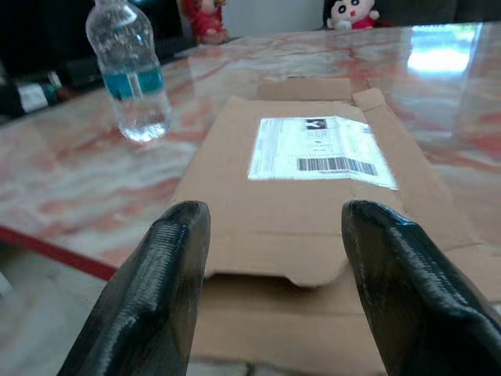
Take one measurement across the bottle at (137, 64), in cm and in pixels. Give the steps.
Actual span ≈ 5.2 cm
Edges: (102, 77), (157, 58)
Span in pixels = sqrt((157 - 102)^2 + (77 - 58)^2) = 58 px
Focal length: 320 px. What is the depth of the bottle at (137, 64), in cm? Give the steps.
Distance = focal length * actual span / span in pixels = 320 * 5.2 / 58 = 28.7 cm
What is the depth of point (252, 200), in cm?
17.5
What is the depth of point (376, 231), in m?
0.077
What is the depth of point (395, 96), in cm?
33.3
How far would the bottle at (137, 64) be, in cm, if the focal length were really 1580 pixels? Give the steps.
Distance = focal length * actual span / span in pixels = 1580 * 5.2 / 58 = 141.7 cm
